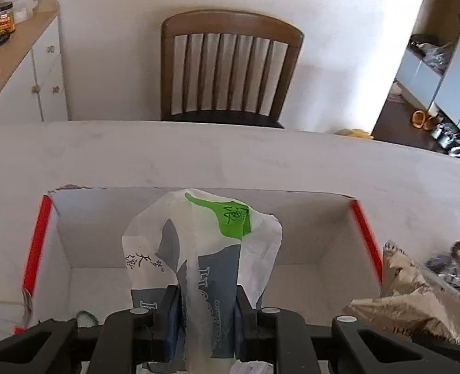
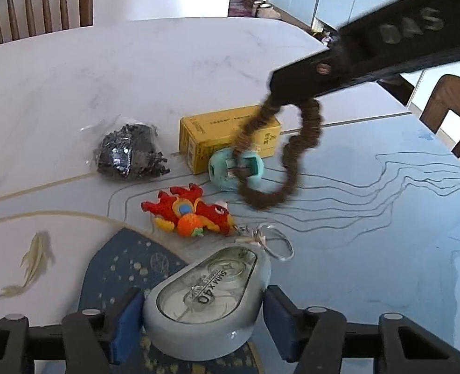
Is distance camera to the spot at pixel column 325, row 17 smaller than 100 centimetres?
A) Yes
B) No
B
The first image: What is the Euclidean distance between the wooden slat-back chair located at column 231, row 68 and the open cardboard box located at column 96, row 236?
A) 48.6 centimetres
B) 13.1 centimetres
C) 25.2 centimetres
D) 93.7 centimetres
D
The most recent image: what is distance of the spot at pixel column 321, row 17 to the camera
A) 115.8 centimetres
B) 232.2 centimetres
B
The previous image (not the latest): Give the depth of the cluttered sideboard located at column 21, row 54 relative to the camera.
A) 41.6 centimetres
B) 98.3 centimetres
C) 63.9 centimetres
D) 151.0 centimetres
C
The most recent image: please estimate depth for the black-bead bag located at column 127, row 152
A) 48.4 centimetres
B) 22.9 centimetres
B
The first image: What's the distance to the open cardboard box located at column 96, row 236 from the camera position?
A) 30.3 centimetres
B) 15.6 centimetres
A
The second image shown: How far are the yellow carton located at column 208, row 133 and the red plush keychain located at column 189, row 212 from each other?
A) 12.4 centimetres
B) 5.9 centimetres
B
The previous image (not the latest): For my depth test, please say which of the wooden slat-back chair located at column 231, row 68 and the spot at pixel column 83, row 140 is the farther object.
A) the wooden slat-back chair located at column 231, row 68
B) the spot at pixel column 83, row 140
A
